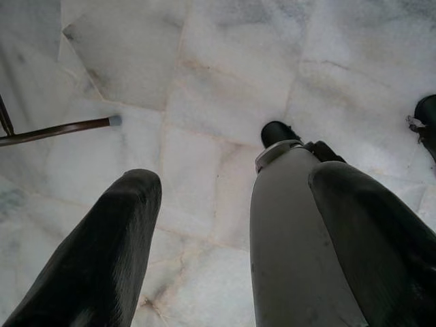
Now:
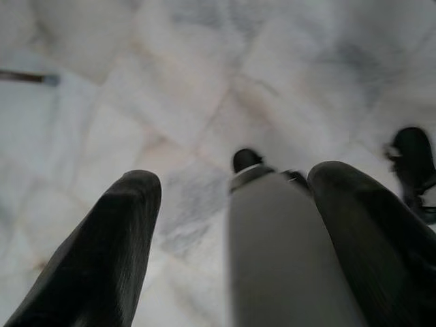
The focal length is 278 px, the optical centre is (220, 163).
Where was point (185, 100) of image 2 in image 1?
[252, 101]
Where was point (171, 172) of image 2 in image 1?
[255, 175]
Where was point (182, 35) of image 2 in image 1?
[234, 39]
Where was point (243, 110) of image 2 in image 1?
[314, 93]
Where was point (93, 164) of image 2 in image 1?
[173, 189]
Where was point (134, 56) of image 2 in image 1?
[190, 74]
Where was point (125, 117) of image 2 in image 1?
[195, 134]
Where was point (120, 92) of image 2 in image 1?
[185, 111]
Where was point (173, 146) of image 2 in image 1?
[251, 150]
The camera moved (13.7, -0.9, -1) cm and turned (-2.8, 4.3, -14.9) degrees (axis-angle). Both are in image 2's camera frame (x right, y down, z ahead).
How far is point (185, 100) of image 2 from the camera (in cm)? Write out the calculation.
In image 1: (252, 101)
Lens distortion: small
Corrected for the turn = (252, 101) rotated by (2.8, -4.3, 14.9) degrees = (248, 95)
Parallax in x = 248 − 185 = 63 px
Pixels from centre = 248 − 220 = 28 px
Depth = (focal length × move right − pixels from centre × move ahead) / parallax = (278 × 13.7 − 28 × (-1)) / 63 = (3808.6 − (-28)) / 63 = 3836.6 / 63 = 60.9 cm
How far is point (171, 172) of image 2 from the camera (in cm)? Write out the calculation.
In image 1: (255, 175)
Lens distortion: small
Corrected for the turn = (255, 175) rotated by (2.8, -4.3, 14.9) degrees = (232, 167)
Parallax in x = 232 − 171 = 61 px
Pixels from centre = 232 − 220 = 12 px
Depth = (focal length × move right − pixels from centre × move ahead) / parallax = (278 × 13.7 − 12 × (-1)) / 61 = (3808.6 − (-12)) / 61 = 3820.6 / 61 = 62.6 cm
